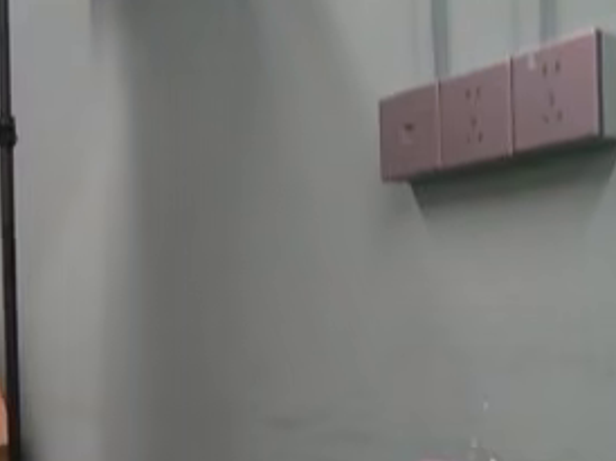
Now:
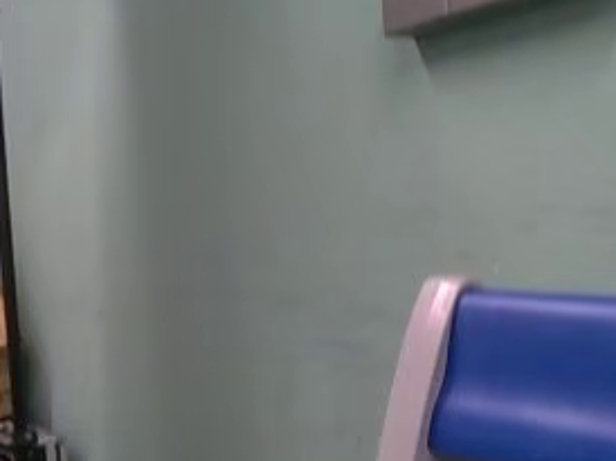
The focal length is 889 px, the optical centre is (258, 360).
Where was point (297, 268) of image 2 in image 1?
[295, 391]
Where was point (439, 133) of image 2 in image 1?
[433, 275]
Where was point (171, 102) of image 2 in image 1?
[177, 223]
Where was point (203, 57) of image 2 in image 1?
[208, 184]
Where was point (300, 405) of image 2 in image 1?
out of view
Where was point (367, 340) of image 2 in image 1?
out of view
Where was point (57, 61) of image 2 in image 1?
[67, 175]
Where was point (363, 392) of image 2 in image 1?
out of view
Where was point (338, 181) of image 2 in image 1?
[336, 311]
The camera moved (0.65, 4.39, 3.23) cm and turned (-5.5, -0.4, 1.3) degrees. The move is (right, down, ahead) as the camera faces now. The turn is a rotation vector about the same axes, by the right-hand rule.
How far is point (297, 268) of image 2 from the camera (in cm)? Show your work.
In image 1: (295, 391)
Lens distortion: small
Corrected for the turn = (295, 391) rotated by (5.5, 0.4, -1.3) degrees = (301, 305)
Shift in y = 305 - 268 = 37 px
Pixels from centre = 305 - 360 = -55 px
Depth = (focal length × move down - pixels from centre × move ahead) / shift = (889 × 4.39 - (-55) × 3.23) / 37 = (3902.71 - (-177.65)) / 37 = 4080.36 / 37 = 110.3 cm
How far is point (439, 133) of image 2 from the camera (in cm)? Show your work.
In image 1: (433, 275)
Lens distortion: small
Corrected for the turn = (433, 275) rotated by (5.5, 0.4, -1.3) degrees = (439, 184)
Shift in y = 184 - 133 = 51 px
Pixels from centre = 184 - 360 = -176 px
Depth = (focal length × move down - pixels from centre × move ahead) / shift = (889 × 4.39 - (-176) × 3.23) / 51 = (3902.71 - (-568.48)) / 51 = 4471.19 / 51 = 87.7 cm
